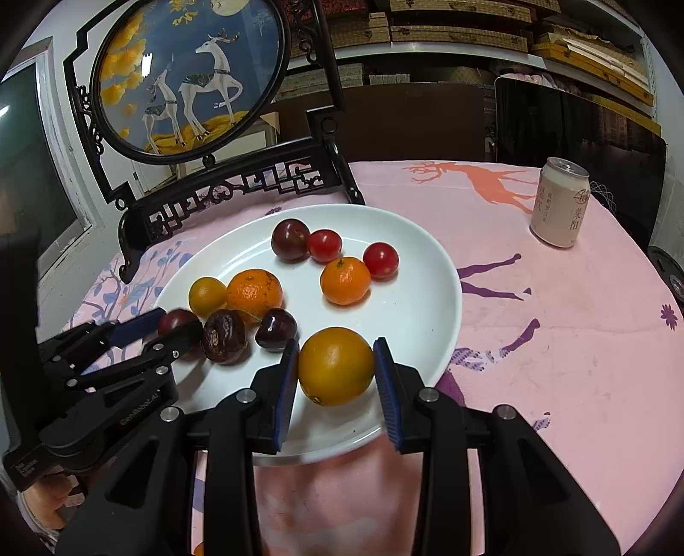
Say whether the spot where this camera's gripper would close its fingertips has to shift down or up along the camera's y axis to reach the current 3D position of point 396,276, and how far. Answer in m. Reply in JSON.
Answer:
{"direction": "up", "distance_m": 0.039}

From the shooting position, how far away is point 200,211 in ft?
1.384

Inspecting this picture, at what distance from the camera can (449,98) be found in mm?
723

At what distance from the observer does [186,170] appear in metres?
1.122

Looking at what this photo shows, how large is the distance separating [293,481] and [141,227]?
430mm

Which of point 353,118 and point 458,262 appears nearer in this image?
point 458,262

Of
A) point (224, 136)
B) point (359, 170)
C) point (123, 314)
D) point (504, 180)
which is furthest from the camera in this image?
point (359, 170)

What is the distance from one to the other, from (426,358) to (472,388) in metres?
0.042

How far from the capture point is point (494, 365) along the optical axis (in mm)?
147

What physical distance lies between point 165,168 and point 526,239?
1.550 metres

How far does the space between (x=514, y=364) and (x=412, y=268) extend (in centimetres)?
11.1

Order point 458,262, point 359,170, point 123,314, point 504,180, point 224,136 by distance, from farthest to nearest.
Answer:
point 359,170 > point 504,180 > point 224,136 > point 123,314 > point 458,262

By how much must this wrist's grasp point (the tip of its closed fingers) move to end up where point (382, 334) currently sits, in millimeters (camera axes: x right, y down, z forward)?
(29, 2, 50)

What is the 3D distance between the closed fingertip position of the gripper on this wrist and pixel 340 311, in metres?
0.073

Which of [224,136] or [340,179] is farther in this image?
[340,179]

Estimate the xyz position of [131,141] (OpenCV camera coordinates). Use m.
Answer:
(-0.298, -0.197, 0.250)

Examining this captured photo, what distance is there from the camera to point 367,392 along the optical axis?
0.474ft

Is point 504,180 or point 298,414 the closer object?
point 298,414

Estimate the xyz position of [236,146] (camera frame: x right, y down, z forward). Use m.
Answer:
(-0.461, -0.594, 1.011)

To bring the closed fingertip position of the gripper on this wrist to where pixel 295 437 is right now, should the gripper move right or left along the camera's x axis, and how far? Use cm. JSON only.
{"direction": "left", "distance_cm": 2.6}

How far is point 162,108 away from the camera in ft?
0.792

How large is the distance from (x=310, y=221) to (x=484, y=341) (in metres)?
0.209

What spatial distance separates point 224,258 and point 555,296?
329 millimetres

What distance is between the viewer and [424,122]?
2.675 feet

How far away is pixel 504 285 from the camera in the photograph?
194 mm

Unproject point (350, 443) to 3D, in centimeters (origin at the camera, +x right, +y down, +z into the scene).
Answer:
(0.5, 7.3, 10.1)

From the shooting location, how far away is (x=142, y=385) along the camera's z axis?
0.088 m
